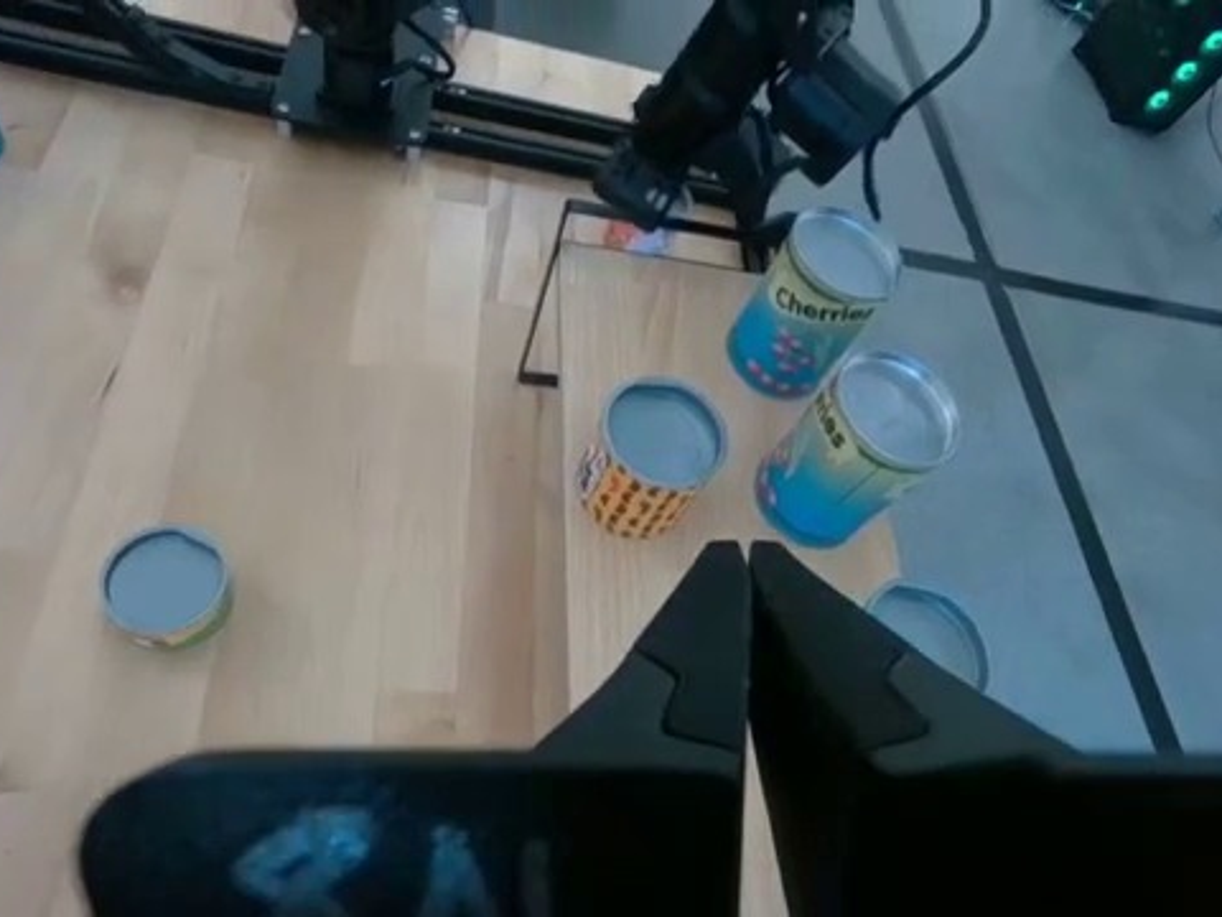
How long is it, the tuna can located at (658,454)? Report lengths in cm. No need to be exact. 8
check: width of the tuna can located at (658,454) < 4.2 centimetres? No
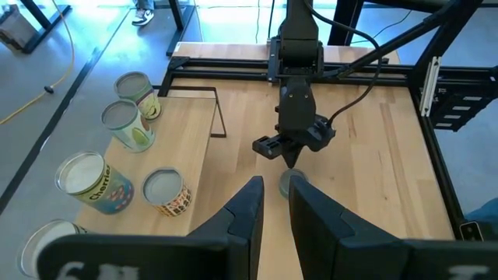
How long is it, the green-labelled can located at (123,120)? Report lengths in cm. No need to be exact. 10
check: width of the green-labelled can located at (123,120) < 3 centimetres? No
